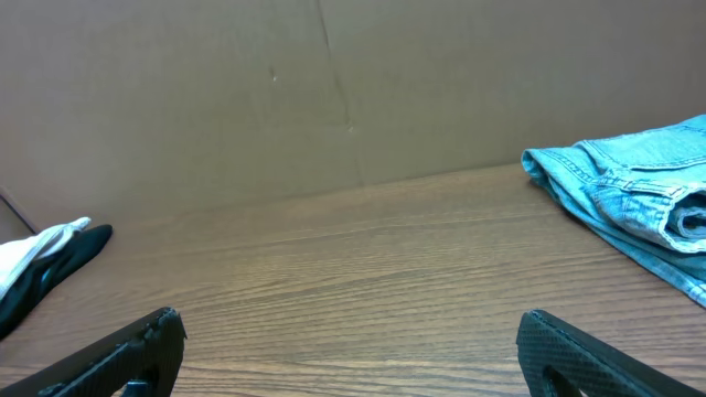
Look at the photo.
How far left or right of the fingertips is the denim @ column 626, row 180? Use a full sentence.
The TCP must translate sideways to align with the denim @ column 626, row 180, by 26.1 cm right.
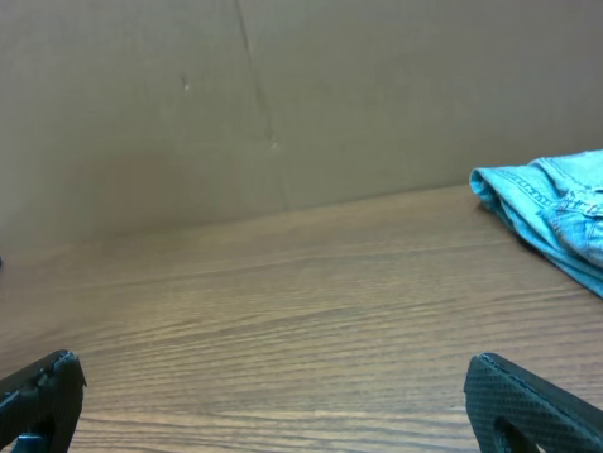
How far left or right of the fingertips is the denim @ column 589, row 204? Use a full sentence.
The TCP must translate sideways to align with the denim @ column 589, row 204, by 26.0 cm right.
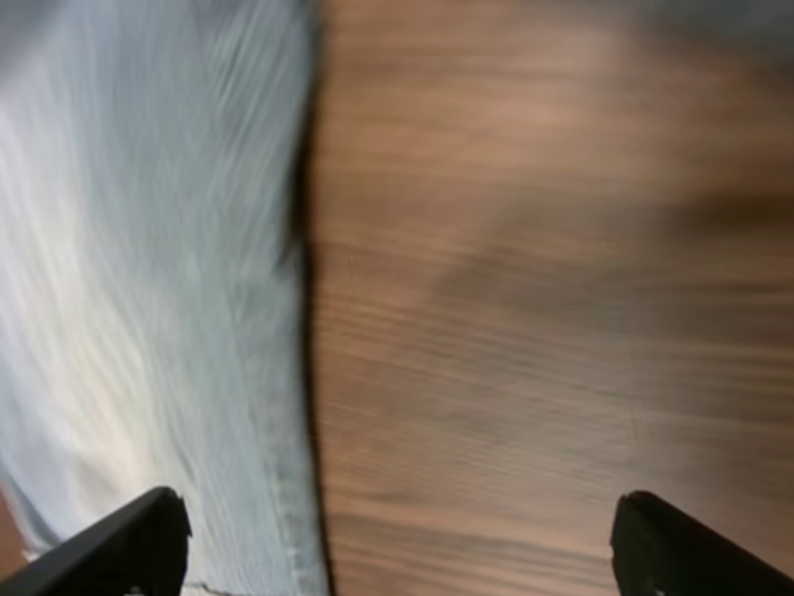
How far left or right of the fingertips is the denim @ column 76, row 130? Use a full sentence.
The TCP must translate sideways to align with the denim @ column 76, row 130, by 11.7 cm left.
